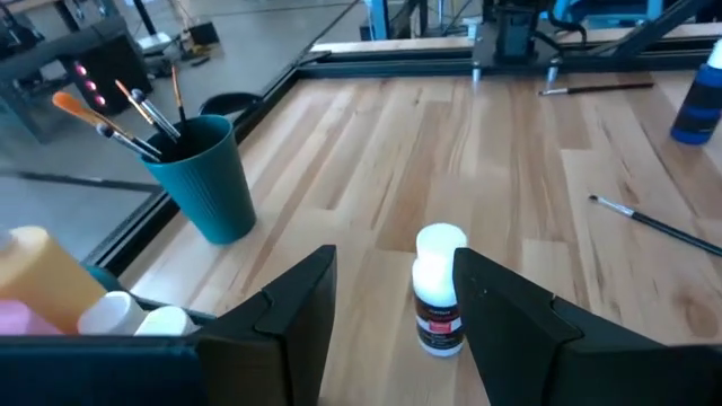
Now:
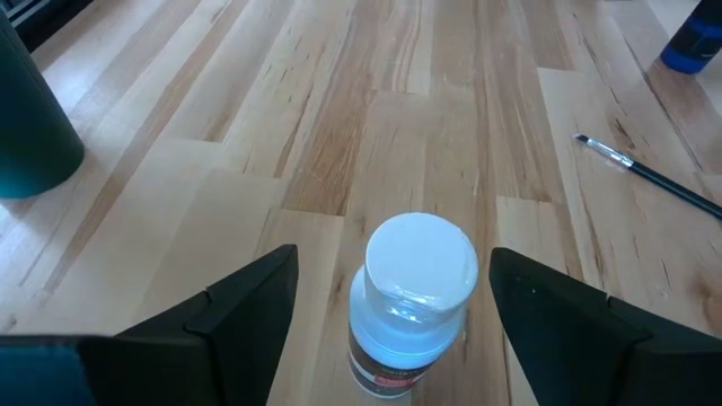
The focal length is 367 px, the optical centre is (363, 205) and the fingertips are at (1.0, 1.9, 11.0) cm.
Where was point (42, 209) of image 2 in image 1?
[236, 250]
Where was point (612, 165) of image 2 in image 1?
[618, 215]
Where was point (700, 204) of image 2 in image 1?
[690, 241]
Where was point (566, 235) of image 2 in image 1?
[575, 263]
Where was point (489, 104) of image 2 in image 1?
[520, 177]
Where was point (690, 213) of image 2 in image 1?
[683, 248]
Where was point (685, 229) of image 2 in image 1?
[676, 259]
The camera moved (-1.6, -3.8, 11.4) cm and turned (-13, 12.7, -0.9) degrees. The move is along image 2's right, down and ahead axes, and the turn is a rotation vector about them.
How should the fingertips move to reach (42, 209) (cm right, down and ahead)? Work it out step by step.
In image 1: (236, 250)
Lens distortion: small
With the camera's turn undone = (236, 250) rotated by (13, -12.7, 0.9) degrees = (135, 163)
Disparity in x = 135 - 42 = 93 px
Pixels from centre = 135 - 363 = -228 px
Depth = (focal length * move right - pixels from centre * move ahead) / disparity = (367 * (-1.6) - (-228) * 11.4) / 93 = (-587.2 - (-2599.2)) / 93 = 2012 / 93 = 21.6 cm
Right of the camera: about -19.2 cm
Down from the camera: about 0.2 cm
From the fingertips = (right, down, depth) - fingertips = (-19.2, 0.2, 21.6) - (1.0, 1.9, 11.0) = (-20.2, -1.7, 10.6) cm
Between the fingers? no
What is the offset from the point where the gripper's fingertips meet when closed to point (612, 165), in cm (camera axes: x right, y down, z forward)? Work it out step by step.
In image 1: (618, 215)
Lens distortion: small
With the camera's turn undone = (618, 215) rotated by (13, -12.7, 0.9) degrees = (515, 137)
Disparity in x = 515 - 612 = -97 px
Pixels from centre = 515 - 363 = 152 px
Depth = (focal length * move right - pixels from centre * move ahead) / disparity = (367 * (-1.6) - 152 * 11.4) / (-97) = (-587.2 - 1732.8) / (-97) = -2320 / (-97) = 23.9 cm
Right of the camera: about 16.4 cm
Down from the camera: about -2.7 cm
From the fingertips = (right, down, depth) - fingertips = (16.4, -2.7, 23.9) - (1.0, 1.9, 11.0) = (15.4, -4.6, 12.9) cm
Between the fingers? no
